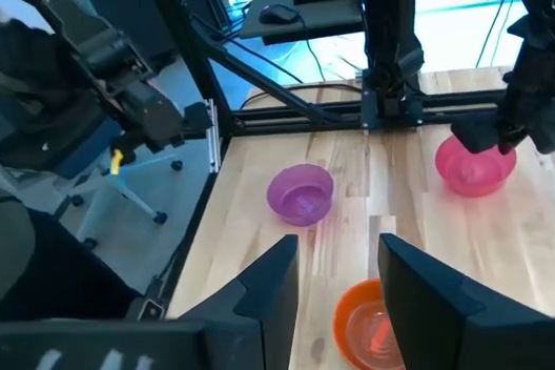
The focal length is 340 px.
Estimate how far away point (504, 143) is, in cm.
47.7
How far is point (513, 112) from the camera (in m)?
0.452
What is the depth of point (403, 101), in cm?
68.7
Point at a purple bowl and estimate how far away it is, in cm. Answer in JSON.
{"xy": [300, 190], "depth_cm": 65.0}
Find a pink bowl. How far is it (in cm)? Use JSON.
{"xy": [475, 172], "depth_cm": 58.7}
